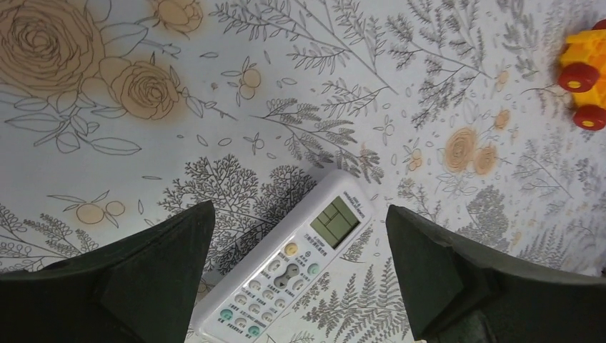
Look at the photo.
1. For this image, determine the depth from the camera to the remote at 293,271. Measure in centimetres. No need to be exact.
approx. 19 cm
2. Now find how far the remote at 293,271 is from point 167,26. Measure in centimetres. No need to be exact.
approx. 15 cm
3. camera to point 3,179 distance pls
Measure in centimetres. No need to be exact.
approx. 13 cm
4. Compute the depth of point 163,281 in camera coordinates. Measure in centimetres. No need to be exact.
approx. 10 cm
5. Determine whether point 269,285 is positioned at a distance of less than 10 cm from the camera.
no
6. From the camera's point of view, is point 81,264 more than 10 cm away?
no
